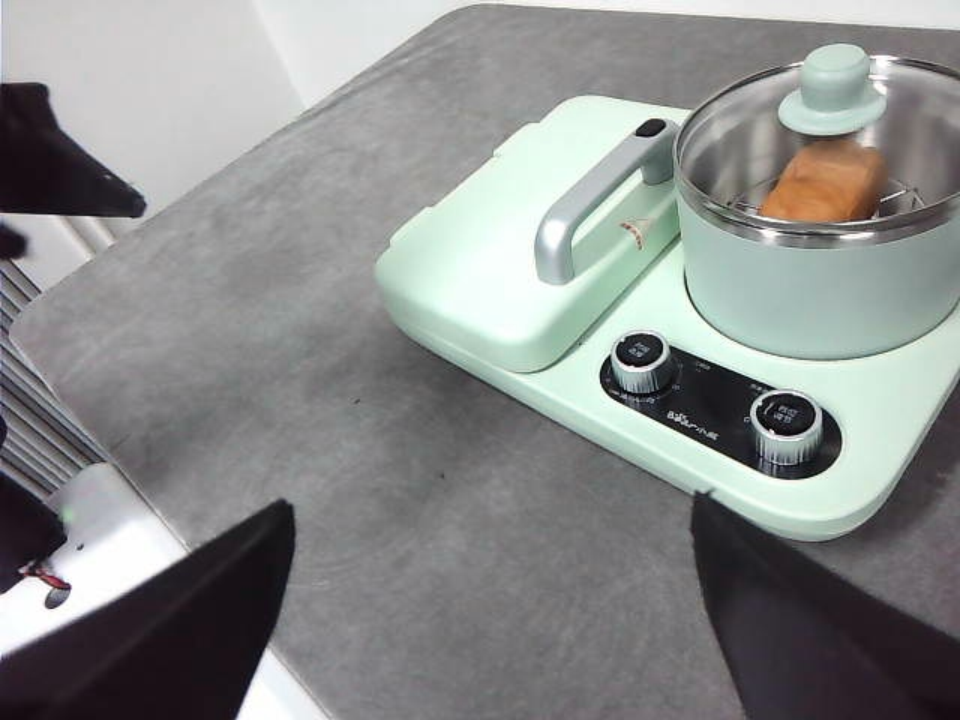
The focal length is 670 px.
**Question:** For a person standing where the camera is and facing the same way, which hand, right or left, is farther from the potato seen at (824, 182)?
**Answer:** left

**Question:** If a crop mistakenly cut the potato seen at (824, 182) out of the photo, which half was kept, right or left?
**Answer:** left

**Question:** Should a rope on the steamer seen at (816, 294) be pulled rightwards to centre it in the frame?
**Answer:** no

